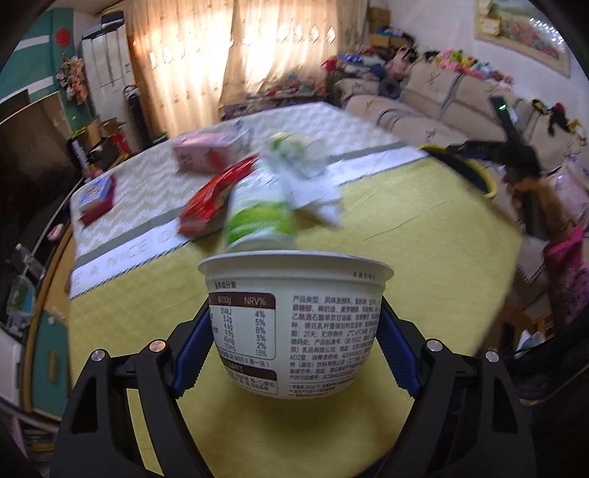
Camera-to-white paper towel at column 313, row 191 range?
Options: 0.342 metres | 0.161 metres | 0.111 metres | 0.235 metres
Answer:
0.235 metres
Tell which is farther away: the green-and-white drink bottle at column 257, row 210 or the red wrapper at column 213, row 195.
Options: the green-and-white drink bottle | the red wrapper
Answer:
the red wrapper
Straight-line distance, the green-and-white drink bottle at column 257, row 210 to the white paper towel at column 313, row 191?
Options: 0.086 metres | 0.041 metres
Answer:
0.086 metres
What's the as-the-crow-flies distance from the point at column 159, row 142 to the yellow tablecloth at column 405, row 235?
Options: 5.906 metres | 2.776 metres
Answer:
2.776 metres
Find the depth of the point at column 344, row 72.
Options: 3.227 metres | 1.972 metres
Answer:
1.972 metres
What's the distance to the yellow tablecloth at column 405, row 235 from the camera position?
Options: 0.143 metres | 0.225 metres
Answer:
0.225 metres
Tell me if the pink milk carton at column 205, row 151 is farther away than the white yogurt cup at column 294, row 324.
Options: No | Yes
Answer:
Yes
